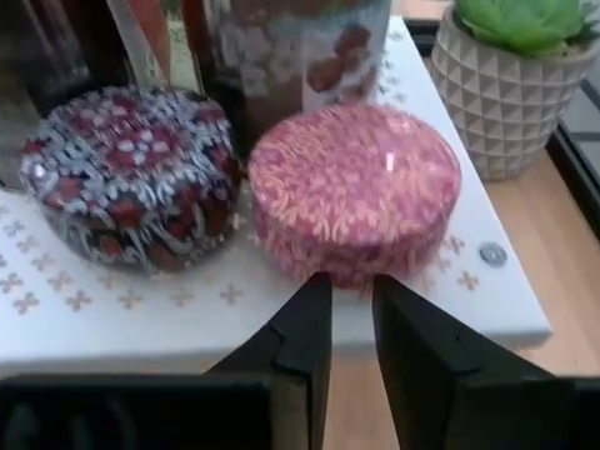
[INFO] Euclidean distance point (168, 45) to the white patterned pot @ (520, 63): 27.6 cm
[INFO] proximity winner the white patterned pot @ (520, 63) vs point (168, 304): point (168, 304)
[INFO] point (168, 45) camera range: 13.7 cm
